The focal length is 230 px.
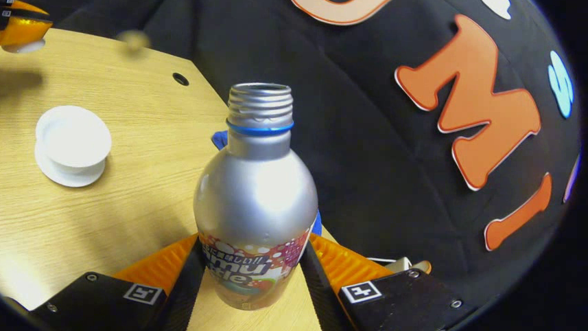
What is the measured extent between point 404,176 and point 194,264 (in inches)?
19.11

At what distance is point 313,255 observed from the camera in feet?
0.402

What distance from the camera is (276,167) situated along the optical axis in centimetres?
9.3

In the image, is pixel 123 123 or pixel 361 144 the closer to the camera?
pixel 123 123

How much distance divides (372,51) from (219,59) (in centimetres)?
45.2

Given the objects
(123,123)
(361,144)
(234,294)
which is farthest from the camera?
(361,144)

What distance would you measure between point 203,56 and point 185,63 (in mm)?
68

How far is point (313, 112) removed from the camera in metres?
0.524

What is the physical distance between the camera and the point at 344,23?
0.415 metres

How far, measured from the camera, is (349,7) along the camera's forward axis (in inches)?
15.59

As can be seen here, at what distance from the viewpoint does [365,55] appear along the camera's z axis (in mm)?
427

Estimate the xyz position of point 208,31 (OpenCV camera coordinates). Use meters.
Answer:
(-0.260, -0.497, 0.554)

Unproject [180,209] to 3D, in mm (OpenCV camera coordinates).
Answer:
(-151, 73, 266)

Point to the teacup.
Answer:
(73, 137)

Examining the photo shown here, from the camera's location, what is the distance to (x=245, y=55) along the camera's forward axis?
541 millimetres

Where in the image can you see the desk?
[14, 230]

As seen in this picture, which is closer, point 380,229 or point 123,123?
point 123,123

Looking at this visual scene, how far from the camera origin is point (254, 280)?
0.108 m

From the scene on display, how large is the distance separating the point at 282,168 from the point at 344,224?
545 mm
